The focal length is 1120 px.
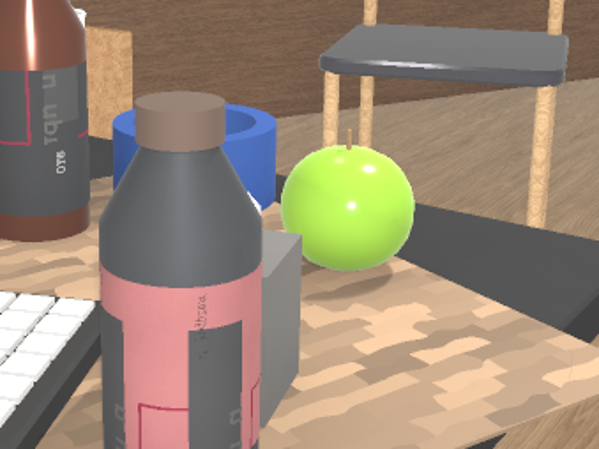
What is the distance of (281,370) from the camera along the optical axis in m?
0.456

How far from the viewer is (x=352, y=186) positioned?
22.02 inches

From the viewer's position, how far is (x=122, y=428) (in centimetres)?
38.3

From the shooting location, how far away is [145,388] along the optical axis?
0.372 meters

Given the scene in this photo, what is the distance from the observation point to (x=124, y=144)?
659 mm

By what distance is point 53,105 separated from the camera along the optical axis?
0.595 meters
